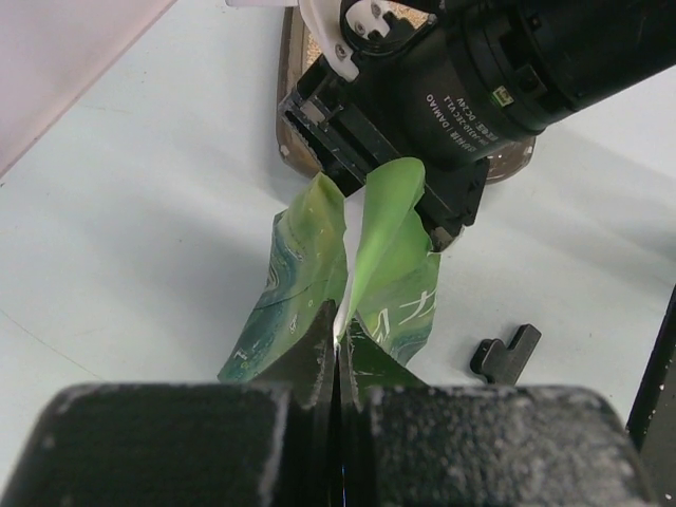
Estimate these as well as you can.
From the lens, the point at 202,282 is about 428 millimeters away.
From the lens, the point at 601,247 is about 430 millimeters away.
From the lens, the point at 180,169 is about 476 millimeters away.
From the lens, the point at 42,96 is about 487 millimeters away.
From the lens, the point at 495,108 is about 147 millimeters away.
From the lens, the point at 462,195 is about 188 millimeters away.
